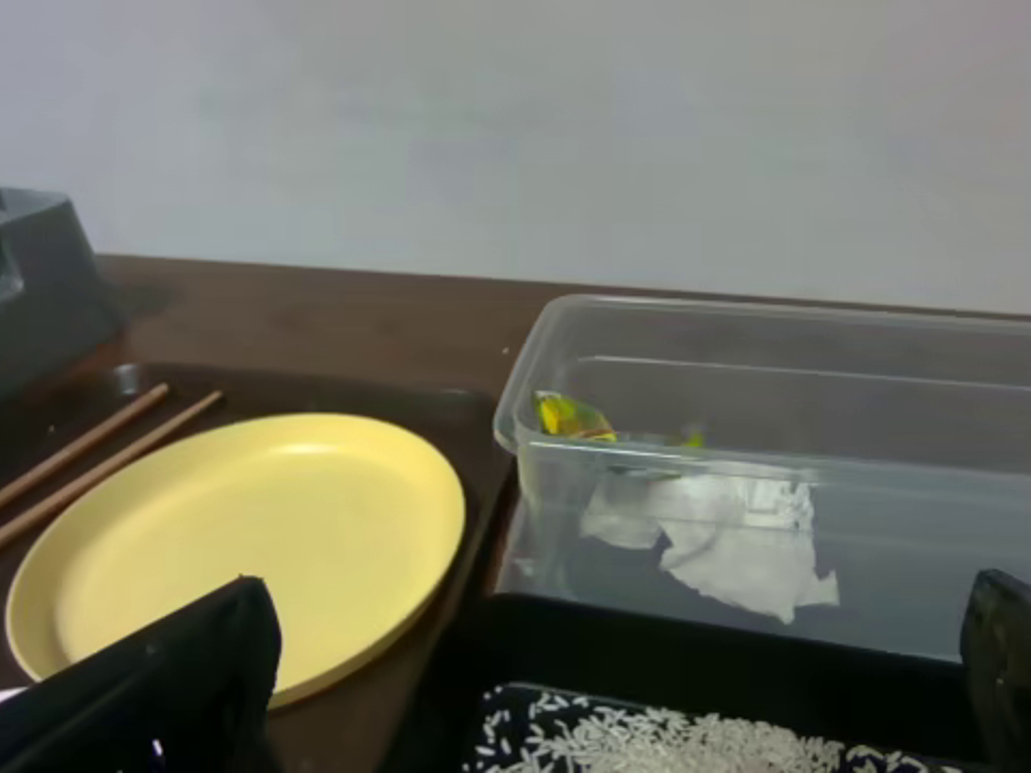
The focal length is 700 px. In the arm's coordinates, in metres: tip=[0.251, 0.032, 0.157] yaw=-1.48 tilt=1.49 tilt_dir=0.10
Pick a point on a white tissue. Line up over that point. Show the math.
White tissue: at (709, 540)
Going straight down, the gripper lands: below the image
Error right in the image: about 0.039 m
Error up in the image: about 0.143 m
Image right, in the arm's axes = (cos(yaw), sin(yaw)) = (cos(-1.48), sin(-1.48)) = (0.091, -0.996)
Image up, in the arm's axes = (-sin(yaw), cos(yaw)) = (0.996, 0.091)
Move = error right * image right + error up * image up = 0.039 * (0.091, -0.996) + 0.143 * (0.996, 0.091) = (0.146, -0.026) m
New position = tip + move = (0.251, 0.032) + (0.146, -0.026) = (0.397, 0.006) m
Length of the move = sqrt(0.146^2 + (-0.026)^2) = 0.148 m
Already lined up (within 0.02 m)? 0.148 >= 0.02, so no
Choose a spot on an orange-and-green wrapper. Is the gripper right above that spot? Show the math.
Orange-and-green wrapper: at (565, 415)
Going straight down, the gripper lands: below the image
Error right in the image: about -0.019 m
Error up in the image: about 0.171 m
Image right, in the arm's axes = (cos(yaw), sin(yaw)) = (cos(-1.48), sin(-1.48)) = (0.091, -0.996)
Image up, in the arm's axes = (-sin(yaw), cos(yaw)) = (0.996, 0.091)
Move = error right * image right + error up * image up = -0.019 * (0.091, -0.996) + 0.171 * (0.996, 0.091) = (0.169, 0.034) m
New position = tip + move = (0.251, 0.032) + (0.169, 0.034) = (0.420, 0.066) m
Length of the move = sqrt(0.169^2 + 0.034^2) = 0.172 m
Lined up (within 0.02 m)? 0.172 >= 0.02, so no
